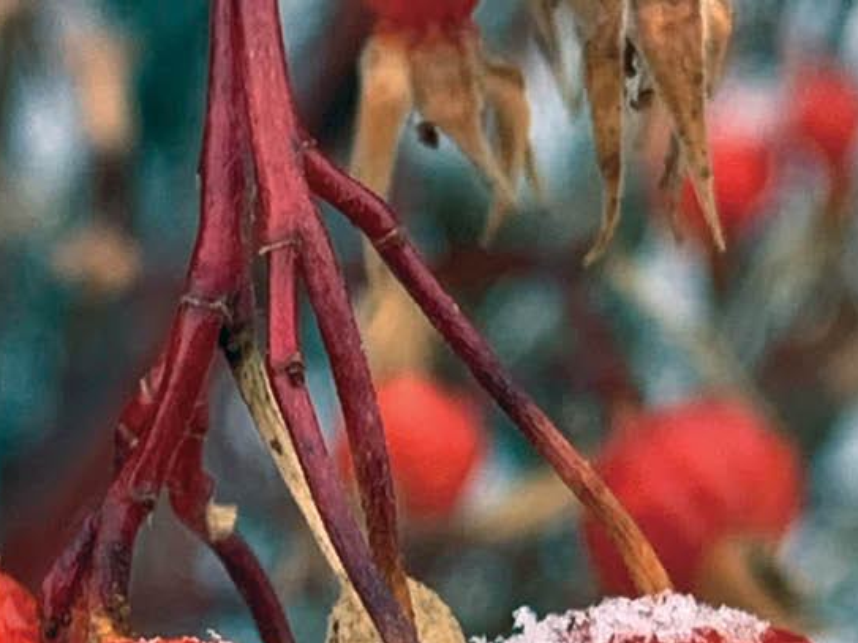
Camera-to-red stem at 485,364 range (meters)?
0.13

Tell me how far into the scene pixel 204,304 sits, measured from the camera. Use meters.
0.12

